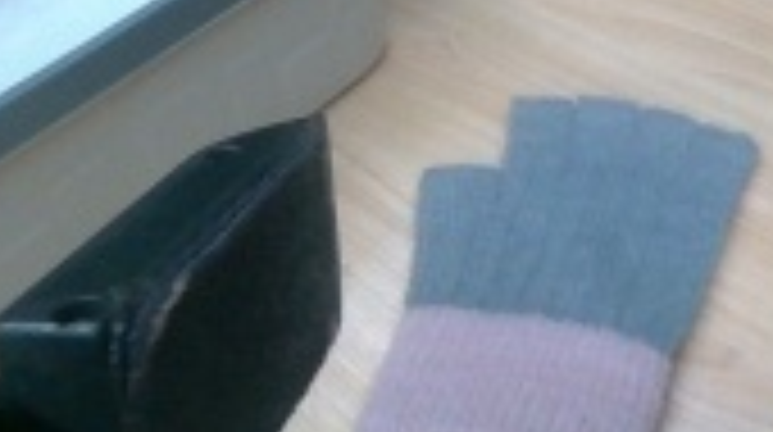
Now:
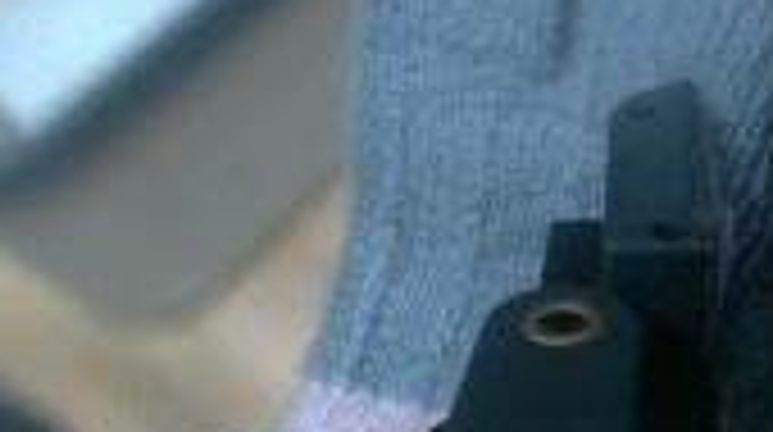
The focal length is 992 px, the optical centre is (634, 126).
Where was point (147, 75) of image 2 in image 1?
out of view
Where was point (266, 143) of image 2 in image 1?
out of view
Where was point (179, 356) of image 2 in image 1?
out of view
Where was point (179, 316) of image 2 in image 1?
out of view
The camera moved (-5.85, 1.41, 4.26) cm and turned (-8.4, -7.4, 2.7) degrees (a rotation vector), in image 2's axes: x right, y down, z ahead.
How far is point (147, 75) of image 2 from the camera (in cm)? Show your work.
In image 1: out of view, so can't triangulate
Depth by eye ≈ 21.6 cm
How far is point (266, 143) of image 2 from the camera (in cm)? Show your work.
In image 1: out of view, so can't triangulate
Depth by eye ≈ 26.1 cm
